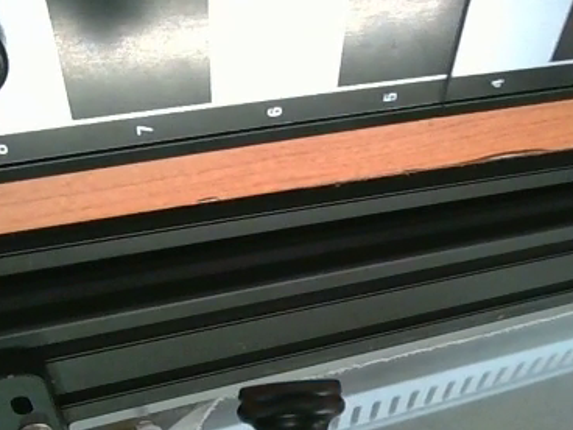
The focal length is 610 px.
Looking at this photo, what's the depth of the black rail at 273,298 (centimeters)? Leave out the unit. 22.4
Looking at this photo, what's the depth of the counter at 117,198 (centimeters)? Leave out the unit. 17.2
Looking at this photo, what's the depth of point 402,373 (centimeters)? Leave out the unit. 28.7
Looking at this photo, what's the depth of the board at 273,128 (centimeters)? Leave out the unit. 15.6
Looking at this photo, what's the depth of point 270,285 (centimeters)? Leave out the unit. 22.0
